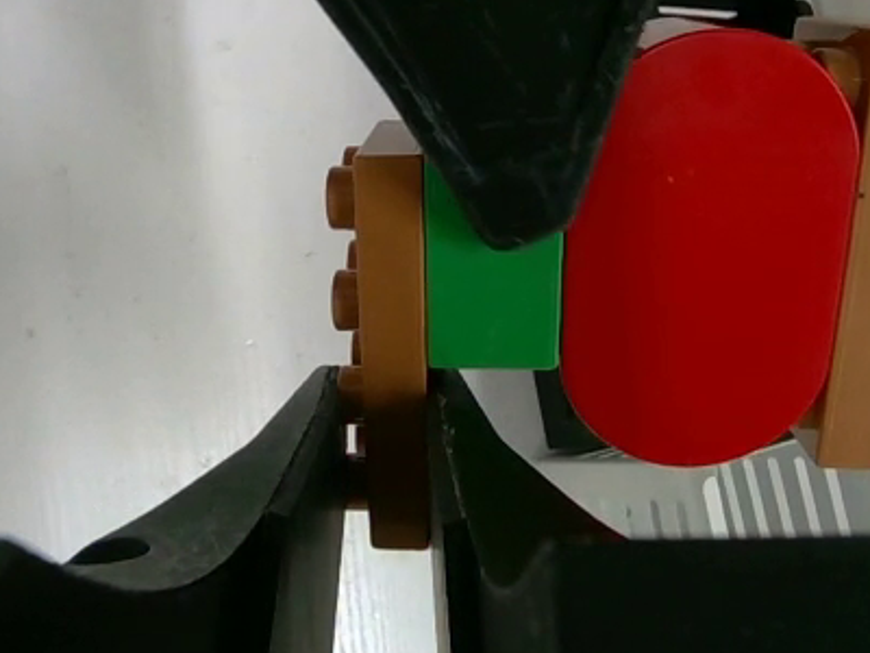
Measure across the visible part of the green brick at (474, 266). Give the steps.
Real size ≈ 1.8 cm
Edge pixels: (427, 266), (560, 266)
Apparent size = 560 - 427 = 133 px
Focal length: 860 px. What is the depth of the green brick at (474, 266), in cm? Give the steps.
Depth = focal length × real size / apparent size = 860 × 1.8 / 133 = 11.6 cm
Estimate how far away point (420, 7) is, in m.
0.091
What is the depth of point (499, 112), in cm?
9.9
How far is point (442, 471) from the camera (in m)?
0.099
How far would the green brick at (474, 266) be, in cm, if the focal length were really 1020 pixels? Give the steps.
Depth = focal length × real size / apparent size = 1020 × 1.8 / 133 = 13.8 cm
